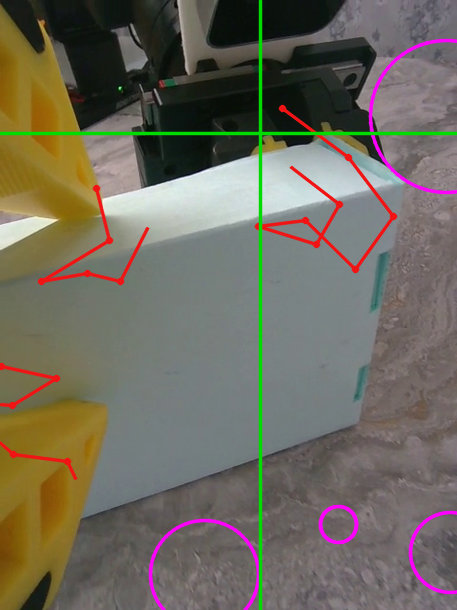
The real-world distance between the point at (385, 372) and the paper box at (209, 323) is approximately 4.3 inches.
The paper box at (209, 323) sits 3.6 inches from the camera.
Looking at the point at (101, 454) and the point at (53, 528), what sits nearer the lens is the point at (53, 528).
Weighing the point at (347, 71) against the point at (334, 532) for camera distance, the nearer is the point at (334, 532).
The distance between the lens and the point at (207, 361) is 3.9 inches.
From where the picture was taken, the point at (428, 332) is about 7.1 inches away.
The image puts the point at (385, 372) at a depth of 6.6 inches.
